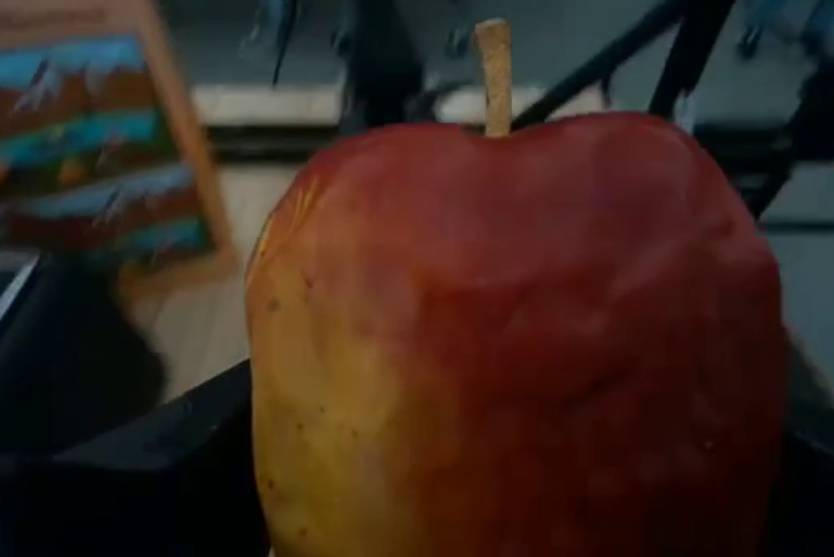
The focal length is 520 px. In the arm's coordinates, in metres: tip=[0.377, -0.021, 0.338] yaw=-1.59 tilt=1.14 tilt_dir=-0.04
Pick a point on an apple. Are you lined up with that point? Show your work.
Apple: at (507, 342)
Spot straight below the gripper: (486, 364)
Offset right in the image ≈ -0.004 m
Offset up in the image ≈ -0.029 m (measured in the arm's xy plane; from this camera angle, the point appears above the landing spot)
Image right, in the arm's axes = (cos(yaw), sin(yaw)) = (cos(-1.59), sin(-1.59)) = (-0.019, -1.000)
Image up, in the arm's axes = (-sin(yaw), cos(yaw)) = (1.000, -0.019)
Move = offset right * image right + offset up * image up = -0.004 * (-0.019, -1.000) + (-0.029) * (1.000, -0.019) = (-0.029, 0.005) m
New position = tip + move = (0.377, -0.021) + (-0.029, 0.005) = (0.348, -0.016) m
Length of the move = sqrt((-0.029)^2 + 0.005^2) = 0.029 m
Lined up (within 0.02 m)? 0.029 >= 0.02, so no
